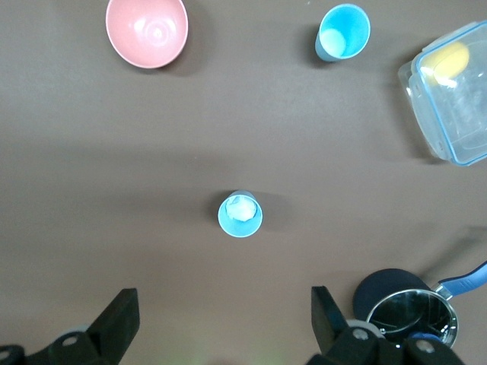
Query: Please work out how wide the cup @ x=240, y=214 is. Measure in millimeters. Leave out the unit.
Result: 84
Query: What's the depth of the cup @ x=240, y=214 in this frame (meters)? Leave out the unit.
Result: 0.571
